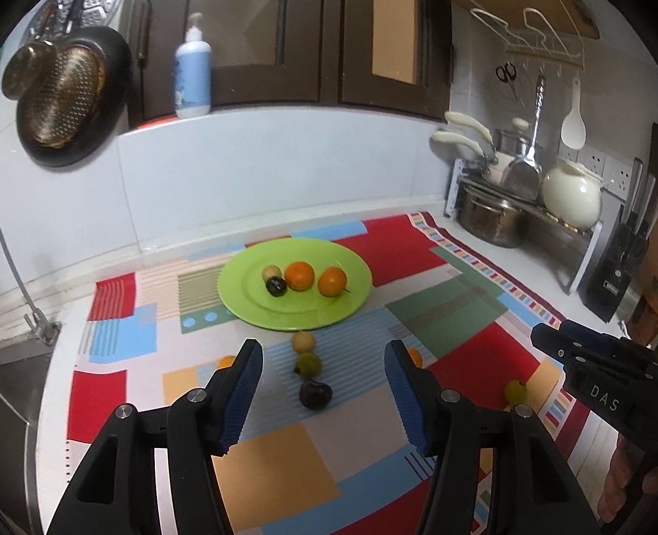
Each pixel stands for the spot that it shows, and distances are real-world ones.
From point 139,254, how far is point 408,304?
0.444m

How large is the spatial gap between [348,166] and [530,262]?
1.564 feet

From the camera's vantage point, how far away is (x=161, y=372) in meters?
0.235

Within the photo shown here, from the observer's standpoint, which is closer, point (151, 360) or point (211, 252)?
point (151, 360)

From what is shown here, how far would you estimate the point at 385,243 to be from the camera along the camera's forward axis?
1.651 feet

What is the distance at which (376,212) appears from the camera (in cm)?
55.9

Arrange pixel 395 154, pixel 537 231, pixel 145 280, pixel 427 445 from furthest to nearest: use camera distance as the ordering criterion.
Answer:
pixel 537 231
pixel 395 154
pixel 145 280
pixel 427 445

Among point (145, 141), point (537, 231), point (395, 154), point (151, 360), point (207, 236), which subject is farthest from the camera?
point (537, 231)

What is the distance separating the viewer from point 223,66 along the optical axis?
34.6 cm

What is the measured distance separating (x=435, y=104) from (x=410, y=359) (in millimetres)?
720

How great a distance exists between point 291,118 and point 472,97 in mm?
516

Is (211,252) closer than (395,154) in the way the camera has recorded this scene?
Yes

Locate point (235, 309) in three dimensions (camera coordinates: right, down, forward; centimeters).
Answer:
(-11.4, 5.1, 30.5)

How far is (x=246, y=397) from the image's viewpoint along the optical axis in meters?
0.087

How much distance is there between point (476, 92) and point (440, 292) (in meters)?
0.581

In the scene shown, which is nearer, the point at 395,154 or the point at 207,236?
the point at 207,236

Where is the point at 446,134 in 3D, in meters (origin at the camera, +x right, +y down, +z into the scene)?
(0.268, -0.304, 0.504)

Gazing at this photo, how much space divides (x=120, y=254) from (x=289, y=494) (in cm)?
43.8

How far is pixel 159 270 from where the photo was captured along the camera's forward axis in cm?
37.7

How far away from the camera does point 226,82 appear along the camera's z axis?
1.174 feet

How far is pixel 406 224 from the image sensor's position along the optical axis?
22.52 inches

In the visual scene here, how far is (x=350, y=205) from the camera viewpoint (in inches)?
21.04

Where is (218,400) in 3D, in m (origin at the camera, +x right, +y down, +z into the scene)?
(-0.035, 0.042, 0.071)
